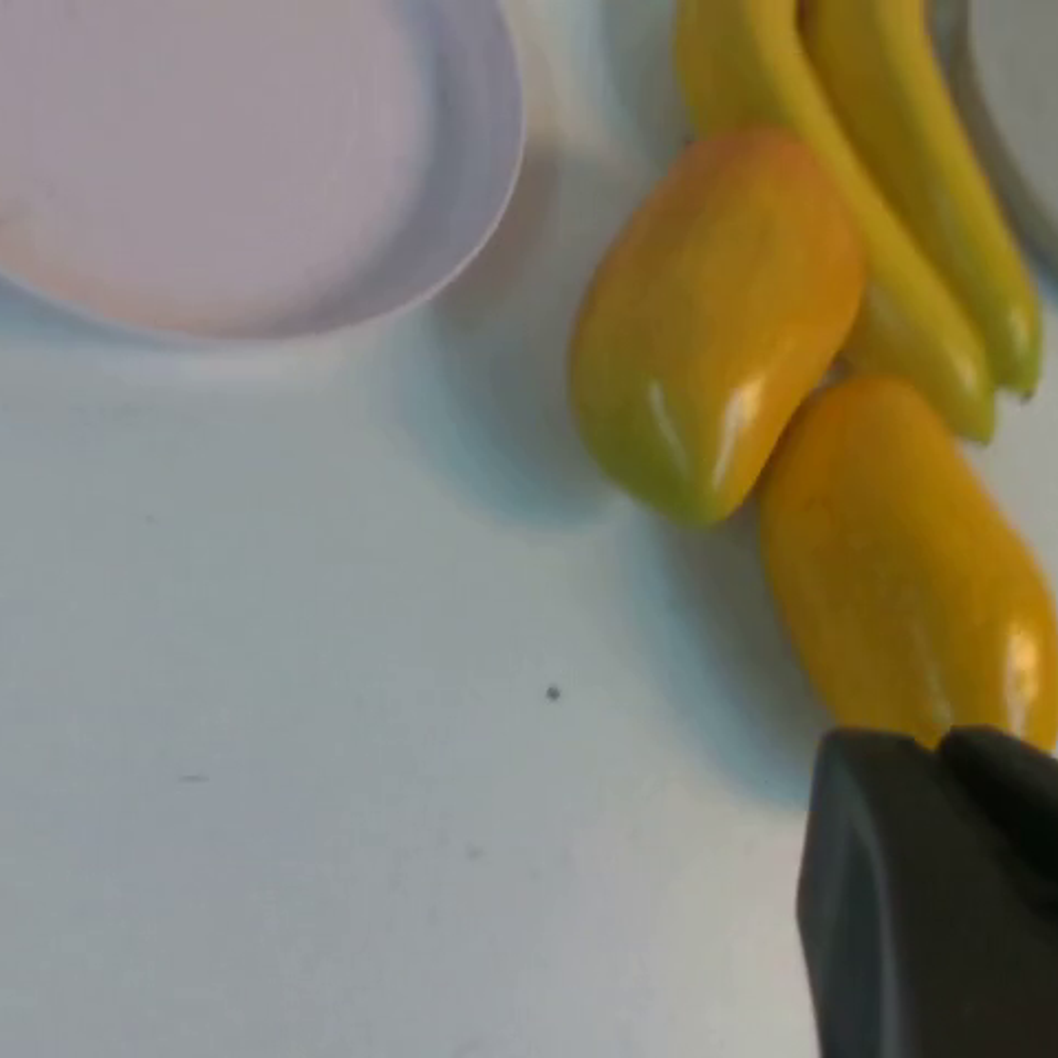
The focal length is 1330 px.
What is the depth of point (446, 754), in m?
0.305
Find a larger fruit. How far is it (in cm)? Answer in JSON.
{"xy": [741, 60], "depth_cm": 38.4}
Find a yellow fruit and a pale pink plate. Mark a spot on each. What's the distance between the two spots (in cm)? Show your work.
Yellow fruit: pixel (913, 594), depth ≈ 32.1 cm
Pale pink plate: pixel (179, 166), depth ≈ 32.6 cm
Gap in the image plane ≈ 20.5 cm
Depth gap = 32.6 - 32.1 = 0.5 cm
Distance = sqrt(gap in the image plane^2 + depth gap^2) = sqrt(20.5^2 + 0.5^2) = 20.5 cm
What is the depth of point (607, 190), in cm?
38.0
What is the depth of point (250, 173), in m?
0.333
